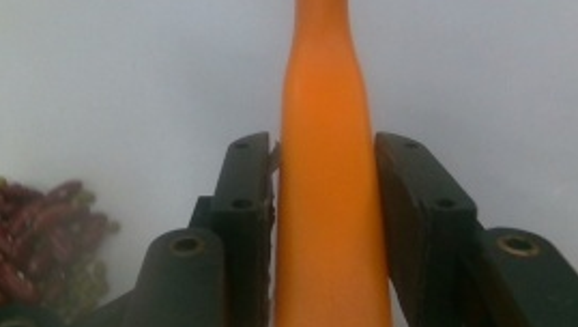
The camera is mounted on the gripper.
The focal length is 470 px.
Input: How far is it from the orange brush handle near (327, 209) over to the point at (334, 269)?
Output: Roughly 12mm.
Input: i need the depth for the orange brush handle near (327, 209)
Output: Roughly 88mm.
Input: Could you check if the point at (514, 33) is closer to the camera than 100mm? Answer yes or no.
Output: No.
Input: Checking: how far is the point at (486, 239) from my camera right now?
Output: Roughly 69mm.
